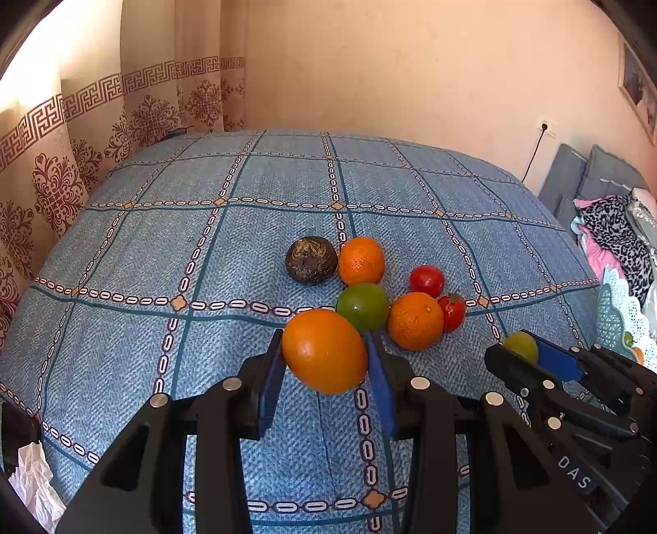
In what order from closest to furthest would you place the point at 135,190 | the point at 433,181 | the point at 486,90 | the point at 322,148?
the point at 135,190 < the point at 433,181 < the point at 322,148 < the point at 486,90

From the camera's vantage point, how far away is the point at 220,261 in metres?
0.195

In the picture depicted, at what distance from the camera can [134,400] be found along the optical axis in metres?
0.110

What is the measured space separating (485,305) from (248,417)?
0.692ft

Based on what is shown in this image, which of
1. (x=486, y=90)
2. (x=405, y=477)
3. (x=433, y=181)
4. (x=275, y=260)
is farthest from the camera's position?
(x=486, y=90)

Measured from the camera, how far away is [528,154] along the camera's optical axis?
952 millimetres

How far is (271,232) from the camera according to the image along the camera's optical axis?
8.95 inches

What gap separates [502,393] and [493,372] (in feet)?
0.155

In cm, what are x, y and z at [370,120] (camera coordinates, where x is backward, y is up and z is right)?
(-94.9, 65.7, 19.5)

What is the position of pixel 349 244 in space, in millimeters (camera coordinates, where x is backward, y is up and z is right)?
(-183, 20, 17)

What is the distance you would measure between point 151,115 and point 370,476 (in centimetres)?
69.2

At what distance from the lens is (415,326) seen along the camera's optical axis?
148 millimetres

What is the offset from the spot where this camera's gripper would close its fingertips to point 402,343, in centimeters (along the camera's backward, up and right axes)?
(-2.3, -1.1, 4.9)

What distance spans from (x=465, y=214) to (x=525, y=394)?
0.257 metres

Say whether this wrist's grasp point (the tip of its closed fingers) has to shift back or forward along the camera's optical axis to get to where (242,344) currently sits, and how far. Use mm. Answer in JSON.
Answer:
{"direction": "forward", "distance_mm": 20}

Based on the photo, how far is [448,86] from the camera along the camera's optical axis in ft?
2.597

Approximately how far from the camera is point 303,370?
100 mm

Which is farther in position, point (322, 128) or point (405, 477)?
point (322, 128)

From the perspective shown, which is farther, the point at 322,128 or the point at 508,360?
the point at 322,128

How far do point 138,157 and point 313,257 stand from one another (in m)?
0.402

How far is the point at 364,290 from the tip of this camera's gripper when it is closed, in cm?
4.3

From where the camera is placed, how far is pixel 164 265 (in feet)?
0.611

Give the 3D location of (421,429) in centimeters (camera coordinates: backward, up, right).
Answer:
(-5.8, -4.5, 2.7)

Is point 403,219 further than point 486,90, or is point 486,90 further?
point 486,90

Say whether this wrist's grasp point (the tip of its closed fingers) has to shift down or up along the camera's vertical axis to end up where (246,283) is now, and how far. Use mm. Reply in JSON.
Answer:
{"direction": "up", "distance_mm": 26}

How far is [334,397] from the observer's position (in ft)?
0.451

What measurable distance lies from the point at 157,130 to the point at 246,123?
2.031ft
